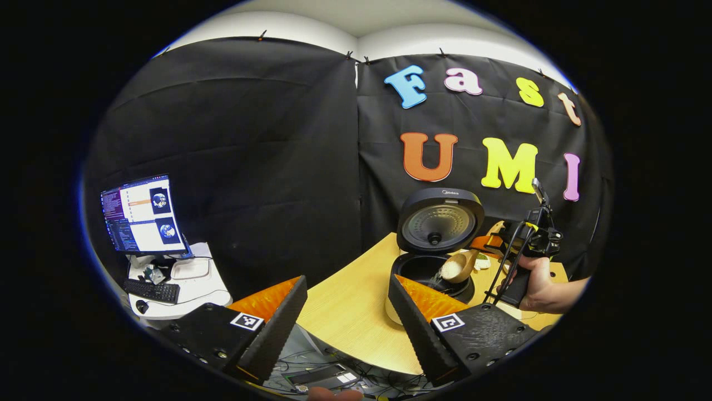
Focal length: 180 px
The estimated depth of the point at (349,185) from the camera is 105.0 centimetres.
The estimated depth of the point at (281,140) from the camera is 73.8 centimetres.
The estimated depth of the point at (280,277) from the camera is 86.1 centimetres.
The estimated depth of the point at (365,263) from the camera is 65.5 centimetres.
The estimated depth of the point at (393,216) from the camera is 107.3 centimetres.
